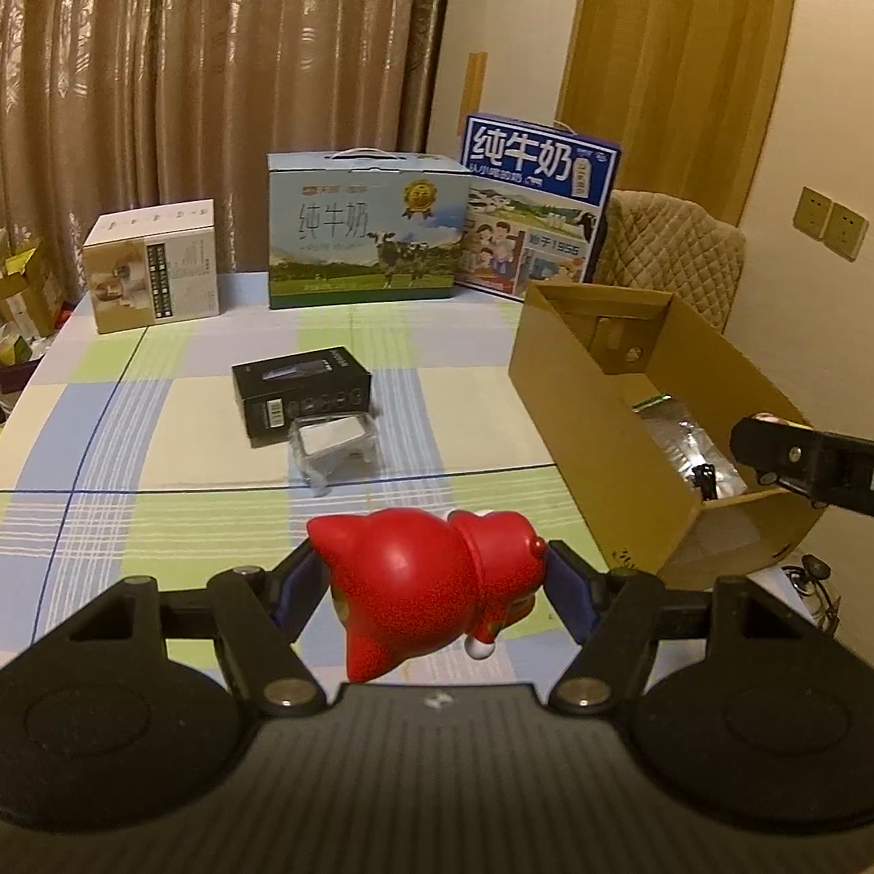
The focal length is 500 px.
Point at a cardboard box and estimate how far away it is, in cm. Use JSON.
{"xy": [584, 356], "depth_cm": 43.5}
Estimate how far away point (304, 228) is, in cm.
61.2
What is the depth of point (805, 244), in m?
0.758
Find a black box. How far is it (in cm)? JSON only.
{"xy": [285, 390], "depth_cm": 45.8}
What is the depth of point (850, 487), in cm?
10.5
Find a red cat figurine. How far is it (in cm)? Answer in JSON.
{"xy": [416, 581], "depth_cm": 12.0}
